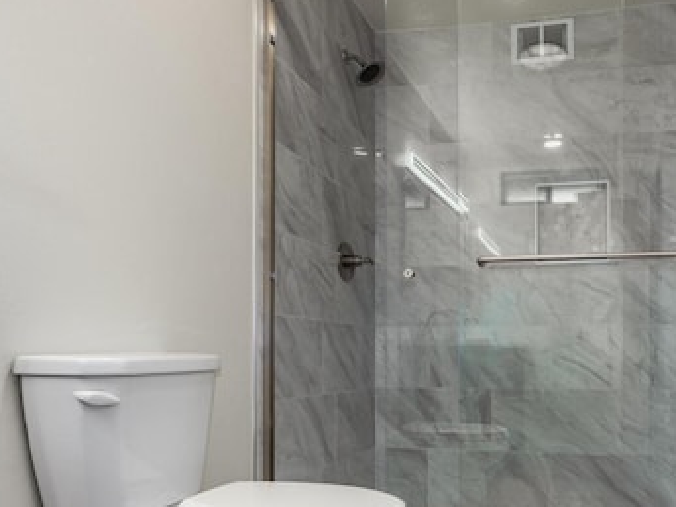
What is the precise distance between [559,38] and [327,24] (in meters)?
0.80

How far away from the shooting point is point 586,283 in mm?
2866

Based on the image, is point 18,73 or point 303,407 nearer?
point 18,73

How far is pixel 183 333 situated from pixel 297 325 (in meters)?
0.71

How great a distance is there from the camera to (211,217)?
2.36 m

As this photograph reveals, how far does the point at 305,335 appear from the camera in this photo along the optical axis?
113 inches

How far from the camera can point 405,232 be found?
3037 mm

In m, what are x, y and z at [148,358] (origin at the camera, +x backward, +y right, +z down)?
(-1.65, -0.37, 0.21)

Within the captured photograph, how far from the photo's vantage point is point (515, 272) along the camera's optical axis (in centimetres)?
290

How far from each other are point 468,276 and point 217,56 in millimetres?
1126

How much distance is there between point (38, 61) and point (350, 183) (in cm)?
159

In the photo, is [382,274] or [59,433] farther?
[382,274]

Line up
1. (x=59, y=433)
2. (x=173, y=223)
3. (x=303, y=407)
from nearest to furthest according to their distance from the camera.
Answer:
(x=59, y=433) < (x=173, y=223) < (x=303, y=407)

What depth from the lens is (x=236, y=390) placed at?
2.50 meters

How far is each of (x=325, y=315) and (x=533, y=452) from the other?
880 mm

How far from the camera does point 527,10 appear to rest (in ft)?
9.37

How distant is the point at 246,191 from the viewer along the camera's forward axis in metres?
2.62

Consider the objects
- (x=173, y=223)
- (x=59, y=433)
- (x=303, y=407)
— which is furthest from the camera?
(x=303, y=407)

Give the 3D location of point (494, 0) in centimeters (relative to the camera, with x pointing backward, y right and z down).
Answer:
(-284, 52, -84)

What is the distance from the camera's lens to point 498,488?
9.44 ft

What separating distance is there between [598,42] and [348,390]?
1496 mm

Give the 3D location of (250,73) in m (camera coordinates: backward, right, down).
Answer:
(-2.67, -0.27, -0.55)

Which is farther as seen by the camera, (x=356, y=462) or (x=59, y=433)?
(x=356, y=462)
